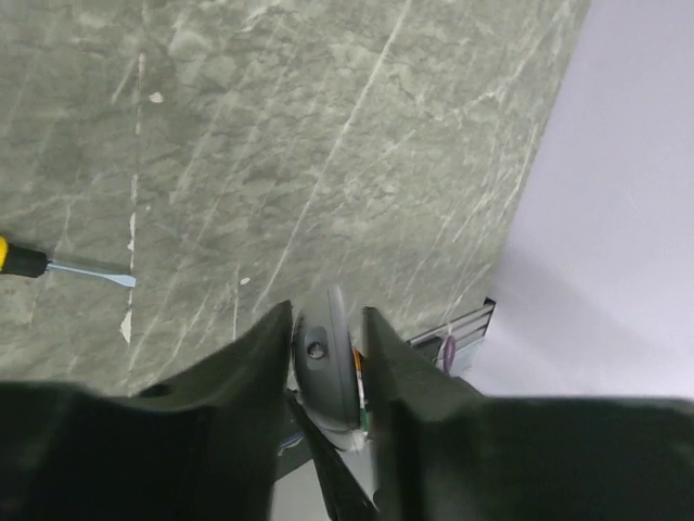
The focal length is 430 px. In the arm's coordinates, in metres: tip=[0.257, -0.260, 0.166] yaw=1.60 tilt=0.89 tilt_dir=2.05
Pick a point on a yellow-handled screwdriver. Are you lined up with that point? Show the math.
Yellow-handled screwdriver: pixel (20, 261)
Going straight down, the gripper lands at: (133, 198)
Gap right in the image ≈ -0.061 m
Gap up in the image ≈ -0.009 m
Image right, in the arm's axes = (cos(yaw), sin(yaw)) = (cos(1.60), sin(1.60)) = (-0.029, 1.000)
Image up, in the arm's axes = (-sin(yaw), cos(yaw)) = (-1.000, -0.029)
Move = gap right × image right + gap up × image up = -0.061 × (-0.029, 1.000) + (-0.009) × (-1.000, -0.029) = (0.011, -0.061) m
Target = tip + move = (0.257, -0.260) + (0.011, -0.061) = (0.268, -0.321) m
Distance to move = √(0.011² + (-0.061)²) = 0.062 m
Lined up (within 0.02 m)? 0.062 ≥ 0.02, so no
